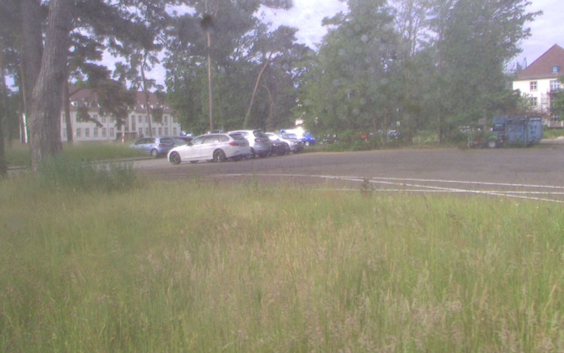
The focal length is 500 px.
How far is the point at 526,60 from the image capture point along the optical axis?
28234 mm

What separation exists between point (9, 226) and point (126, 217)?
149 cm

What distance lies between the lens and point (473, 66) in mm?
25966

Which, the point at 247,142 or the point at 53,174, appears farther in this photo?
the point at 247,142

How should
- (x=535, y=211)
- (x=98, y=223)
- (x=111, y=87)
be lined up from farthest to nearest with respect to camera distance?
1. (x=111, y=87)
2. (x=98, y=223)
3. (x=535, y=211)

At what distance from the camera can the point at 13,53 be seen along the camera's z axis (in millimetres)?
62209

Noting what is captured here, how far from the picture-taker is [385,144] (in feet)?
100

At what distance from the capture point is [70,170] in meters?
9.45

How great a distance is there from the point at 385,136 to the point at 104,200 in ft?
80.7

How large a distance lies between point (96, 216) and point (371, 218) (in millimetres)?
3618

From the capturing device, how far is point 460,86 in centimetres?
3147

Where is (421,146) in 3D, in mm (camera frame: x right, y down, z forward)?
(7991, -1686, 28799)

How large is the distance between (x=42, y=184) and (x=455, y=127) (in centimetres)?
2375

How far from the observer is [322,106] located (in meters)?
29.4

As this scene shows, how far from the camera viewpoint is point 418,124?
2902 centimetres

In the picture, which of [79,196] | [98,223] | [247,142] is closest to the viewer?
[98,223]

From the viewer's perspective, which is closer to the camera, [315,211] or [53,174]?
[315,211]

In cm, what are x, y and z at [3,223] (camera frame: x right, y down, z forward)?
(-390, 63, 687)

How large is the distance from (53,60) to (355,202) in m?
9.11

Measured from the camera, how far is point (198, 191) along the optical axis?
28.8 ft

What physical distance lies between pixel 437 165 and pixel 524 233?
39.0 feet

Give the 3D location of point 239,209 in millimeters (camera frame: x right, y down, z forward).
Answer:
(-611, 455, 7126)

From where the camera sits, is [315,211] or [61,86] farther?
[61,86]
